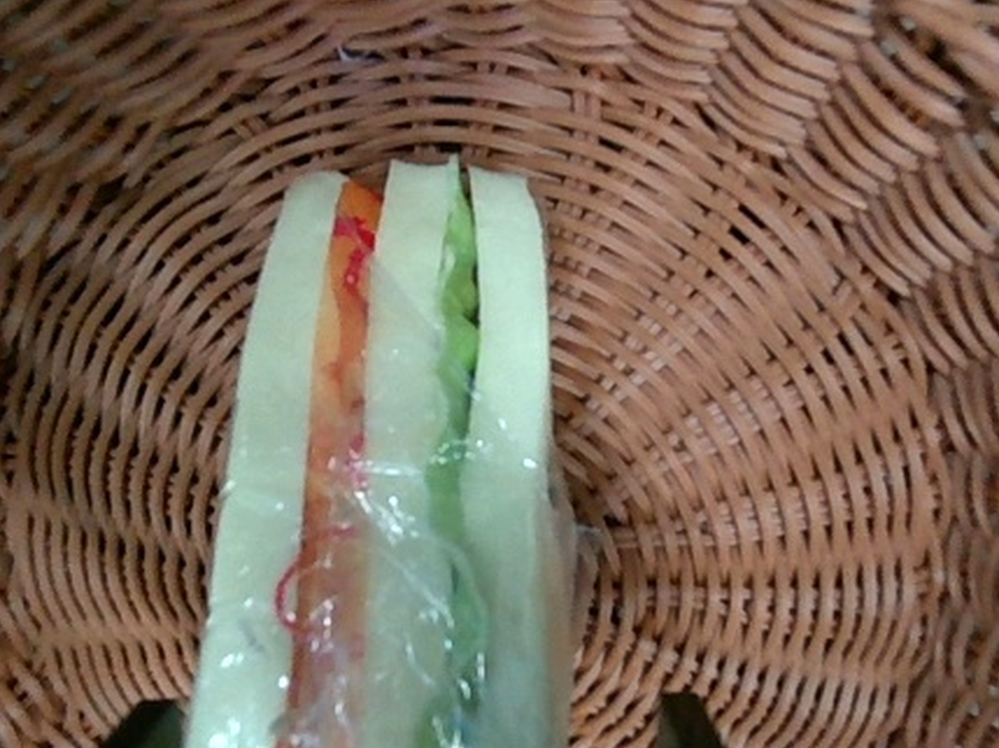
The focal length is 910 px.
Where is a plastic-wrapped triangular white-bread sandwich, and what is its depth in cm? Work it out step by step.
Location: (385, 660)
Opposite edges: (214, 564), (569, 594)
Size in the image = √((569 - 214)² + (594 - 564)²) = 356 px
Actual size ≈ 5.1 cm
Distance from the camera = focal length × actual size / size in the image = 910 × 5.1 / 356 = 13.0 cm
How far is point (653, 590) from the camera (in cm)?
20.0
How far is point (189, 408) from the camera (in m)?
0.198
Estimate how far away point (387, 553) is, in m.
0.127
